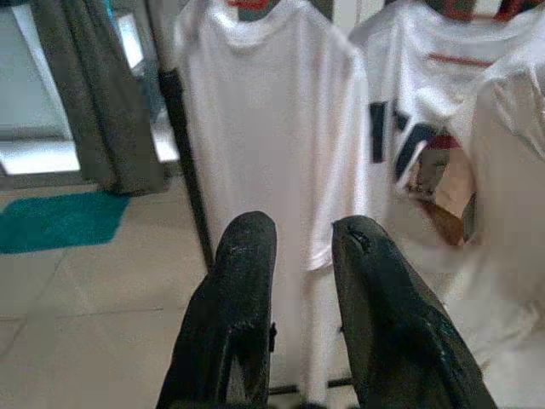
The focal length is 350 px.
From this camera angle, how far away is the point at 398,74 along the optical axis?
51.8cm

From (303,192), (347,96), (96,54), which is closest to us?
(347,96)

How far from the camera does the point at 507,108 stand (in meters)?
0.451

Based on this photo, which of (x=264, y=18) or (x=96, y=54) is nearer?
(x=264, y=18)

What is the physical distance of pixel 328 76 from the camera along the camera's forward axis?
1.221 ft

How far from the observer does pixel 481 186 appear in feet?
1.706

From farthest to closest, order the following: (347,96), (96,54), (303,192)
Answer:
(96,54), (303,192), (347,96)

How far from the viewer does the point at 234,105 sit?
492 mm

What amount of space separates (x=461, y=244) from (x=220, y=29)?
0.498m

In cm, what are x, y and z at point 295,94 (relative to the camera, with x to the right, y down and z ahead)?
(2.4, -13.3, 41.8)

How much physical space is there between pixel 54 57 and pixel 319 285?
1.179 meters

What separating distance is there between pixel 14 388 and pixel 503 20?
1.269 m

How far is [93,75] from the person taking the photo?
121.0cm

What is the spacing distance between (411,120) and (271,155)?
0.226 meters

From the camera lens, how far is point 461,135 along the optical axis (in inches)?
19.66

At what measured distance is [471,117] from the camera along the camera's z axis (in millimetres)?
483

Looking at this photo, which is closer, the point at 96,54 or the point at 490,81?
the point at 490,81

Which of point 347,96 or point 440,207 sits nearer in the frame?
point 347,96

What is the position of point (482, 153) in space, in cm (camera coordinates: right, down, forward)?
(29.6, -7.3, 49.4)

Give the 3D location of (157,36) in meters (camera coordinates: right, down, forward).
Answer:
(-0.142, -0.205, 0.421)

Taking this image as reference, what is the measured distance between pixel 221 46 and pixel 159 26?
0.078 meters

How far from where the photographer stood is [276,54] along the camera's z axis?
40.9 centimetres

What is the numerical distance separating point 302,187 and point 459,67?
269 mm
